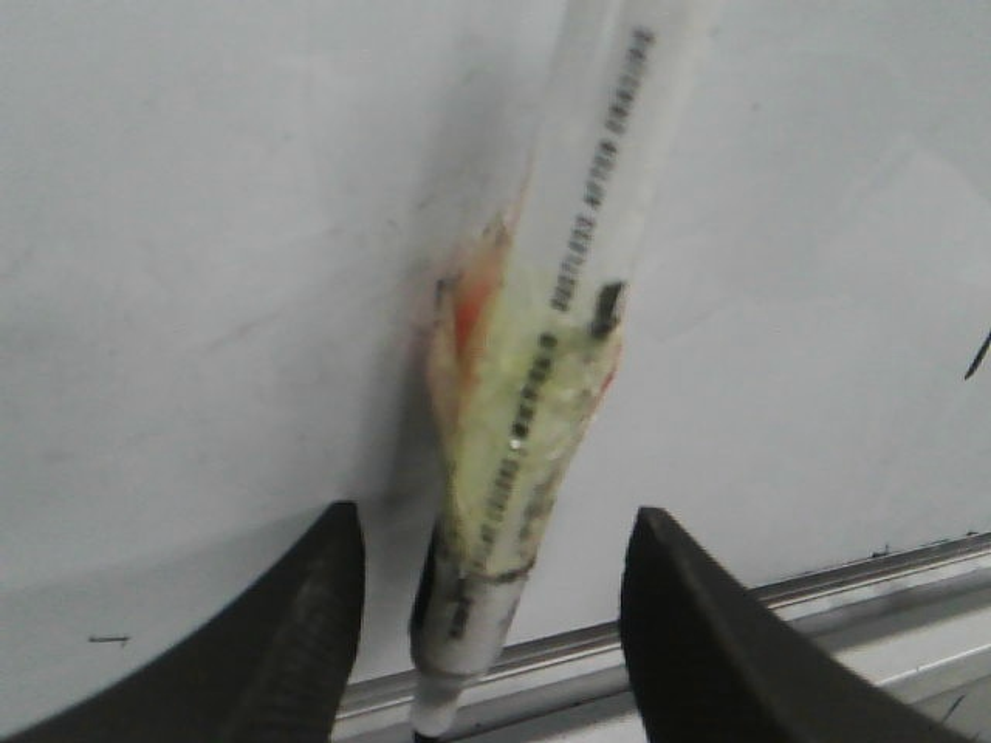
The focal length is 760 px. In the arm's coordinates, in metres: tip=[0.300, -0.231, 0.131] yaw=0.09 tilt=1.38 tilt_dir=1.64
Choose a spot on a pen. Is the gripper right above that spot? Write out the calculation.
Pen: at (573, 310)
Where the gripper would land: (447, 739)
Offset right in the picture ≈ -0.001 m
Offset up in the picture ≈ -0.011 m, ignoring height (the point only appears above the landing spot because of the viewpoint)
Picture right, in the arm's axes = (cos(yaw), sin(yaw)) = (cos(0.09), sin(0.09)) = (0.996, 0.090)
Picture up, in the arm's axes = (-sin(yaw), cos(yaw)) = (-0.090, 0.996)
Move = offset right · picture right + offset up · picture up = -0.001 · (0.996, 0.090) + (-0.011) · (-0.090, 0.996) = (0.000, -0.011) m
New position = tip + move = (0.300, -0.231) + (0.000, -0.011) = (0.300, -0.242) m
Distance to move = √(0.000² + (-0.011)²) = 0.011 m
Lined up (within 0.02 m)? 0.011 < 0.02, so yes
